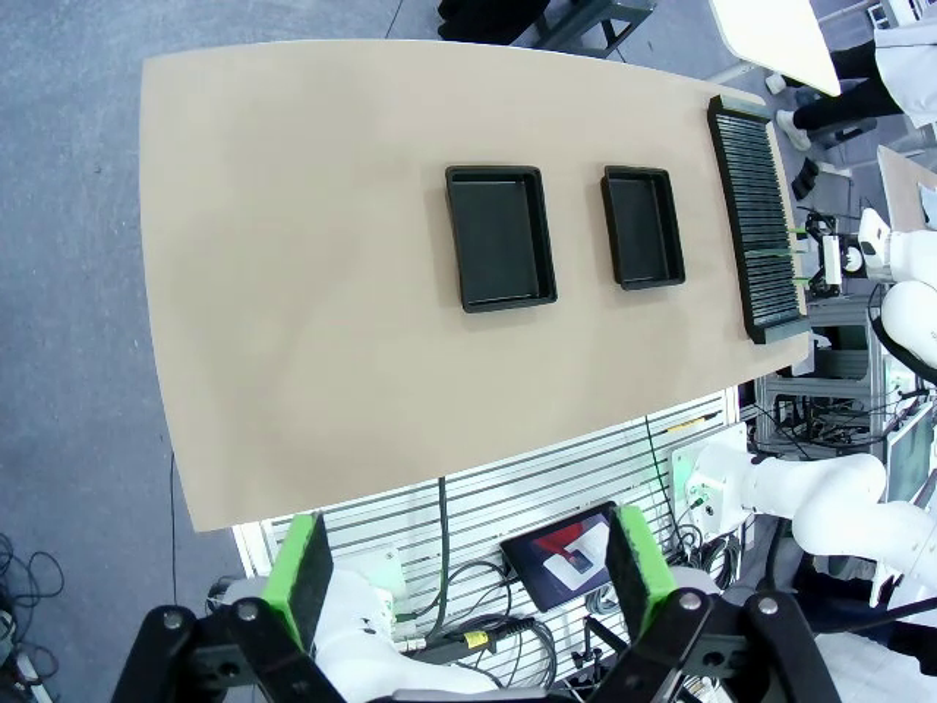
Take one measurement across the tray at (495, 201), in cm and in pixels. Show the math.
Real span ≈ 12.6 cm
Edges: (456, 241), (546, 228)
Span in the image = sqrt((546 - 456)^2 + (241 - 228)^2) = 91 px
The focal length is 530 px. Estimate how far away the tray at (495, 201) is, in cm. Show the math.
Distance = focal length * real span / span in the image = 530 * 12.6 / 91 = 73.4 cm
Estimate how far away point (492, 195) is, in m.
0.69
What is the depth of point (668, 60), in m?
2.03
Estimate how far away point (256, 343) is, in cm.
57.7
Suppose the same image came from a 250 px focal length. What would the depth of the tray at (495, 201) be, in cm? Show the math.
Distance = focal length * real span / span in the image = 250 * 12.6 / 91 = 34.6 cm
